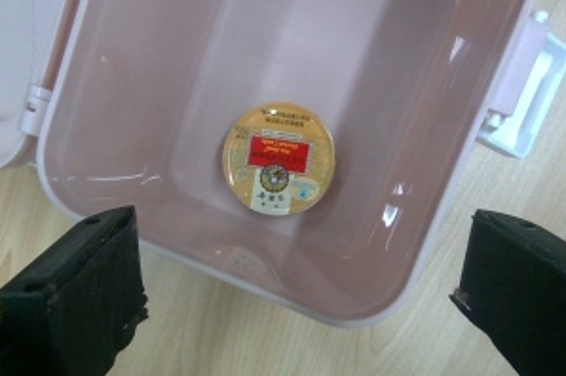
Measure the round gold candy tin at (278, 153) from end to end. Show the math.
Actual span: about 7.0 cm
Opposite edges: (278, 103), (278, 215)
Span in pixels = 215 - 103 = 112 px
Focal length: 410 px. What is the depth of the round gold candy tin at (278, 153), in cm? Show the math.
Distance = focal length * actual span / span in pixels = 410 * 7.0 / 112 = 25.6 cm
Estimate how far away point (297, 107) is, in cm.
25.5
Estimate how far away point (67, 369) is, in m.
0.07
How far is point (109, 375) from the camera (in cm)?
31.5
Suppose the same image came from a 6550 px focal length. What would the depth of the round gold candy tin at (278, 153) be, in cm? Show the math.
Distance = focal length * actual span / span in pixels = 6550 * 7.0 / 112 = 409.4 cm
